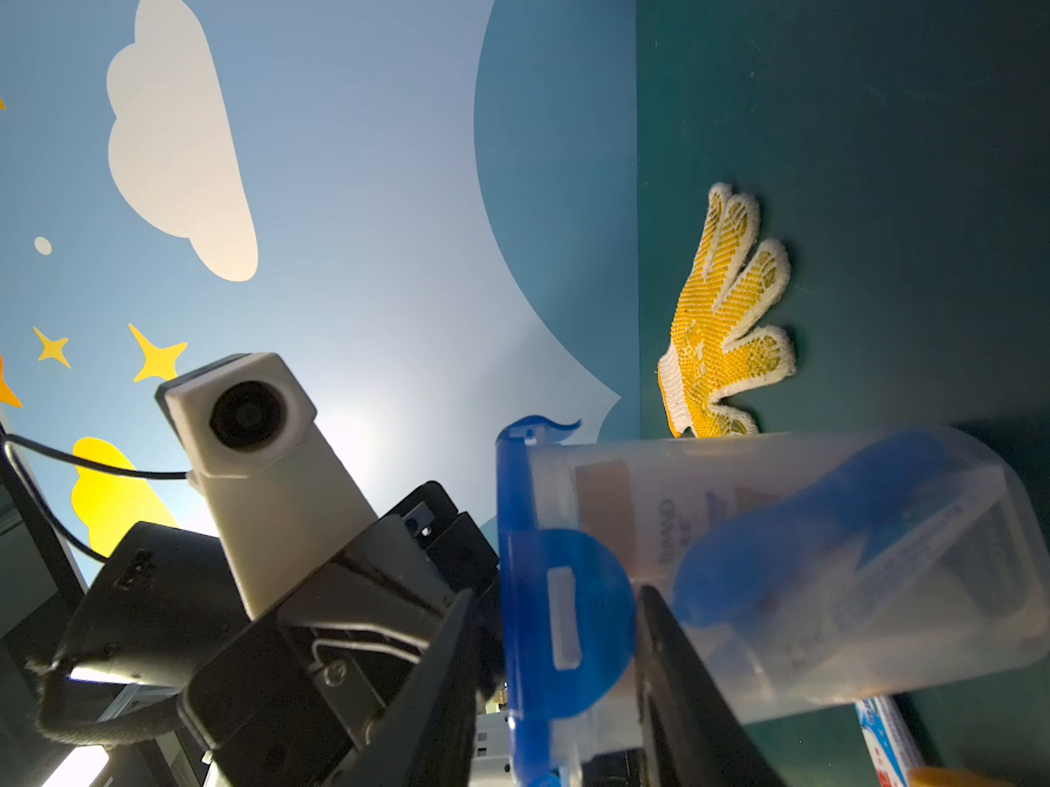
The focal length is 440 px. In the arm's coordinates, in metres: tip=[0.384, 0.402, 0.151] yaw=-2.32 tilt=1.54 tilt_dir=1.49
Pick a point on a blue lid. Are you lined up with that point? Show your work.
Blue lid: at (551, 692)
Going straight down, the gripper lands at: (547, 620)
Offset right in the image: about 0.012 m
Offset up in the image: about 0.000 m
Image right, in the arm's axes = (cos(yaw), sin(yaw)) = (cos(-2.32), sin(-2.32)) = (-0.681, -0.732)
Image up, in the arm's axes = (-sin(yaw), cos(yaw)) = (0.732, -0.681)
Move = offset right * image right + offset up * image up = 0.012 * (-0.681, -0.732) + 0.000 * (0.732, -0.681) = (-0.008, -0.009) m
New position = tip + move = (0.384, 0.402) + (-0.008, -0.009) = (0.376, 0.393) m
Length of the move = sqrt((-0.008)^2 + (-0.009)^2) = 0.012 m
Lined up (within 0.02 m)? 0.012 < 0.02, so yes
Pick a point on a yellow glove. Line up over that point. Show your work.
Yellow glove: at (722, 359)
Going straight down, the gripper lands at: (547, 620)
Offset right in the image: about -0.136 m (measured in the arm's xy plane; from this camera angle, the point appears right of the landing spot)
Offset up in the image: about -0.165 m (measured in the arm's xy plane; from this camera angle, the point appears above the landing spot)
Image right, in the arm's axes = (cos(yaw), sin(yaw)) = (cos(-2.32), sin(-2.32)) = (-0.681, -0.732)
Image up, in the arm's axes = (-sin(yaw), cos(yaw)) = (0.732, -0.681)
Move = offset right * image right + offset up * image up = -0.136 * (-0.681, -0.732) + (-0.165) * (0.732, -0.681) = (-0.028, 0.212) m
New position = tip + move = (0.384, 0.402) + (-0.028, 0.212) = (0.356, 0.614) m
Length of the move = sqrt((-0.028)^2 + 0.212^2) = 0.214 m
Already lined up (within 0.02 m)? 0.214 >= 0.02, so no
